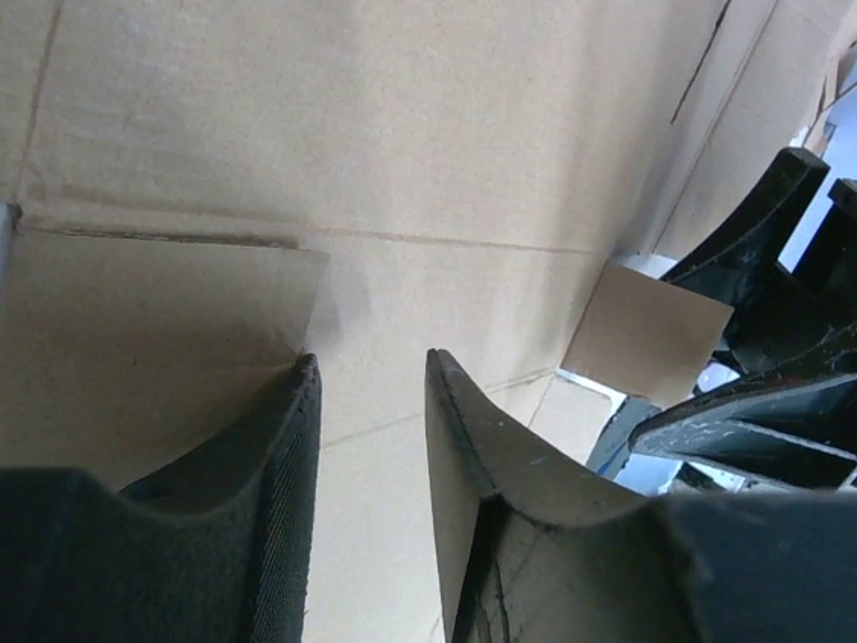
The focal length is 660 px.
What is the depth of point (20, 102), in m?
0.081
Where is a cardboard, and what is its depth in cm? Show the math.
Pixel: (648, 333)
Edges: (625, 393), (667, 284)
Size in the image = sqrt((667 - 625)**2 + (393 - 284)**2) = 117 px
Actual size ~ 5.1 cm
Depth = focal length * actual size / size in the image = 660 * 5.1 / 117 = 28.8 cm
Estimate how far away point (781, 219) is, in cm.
27.5
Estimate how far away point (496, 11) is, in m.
0.149
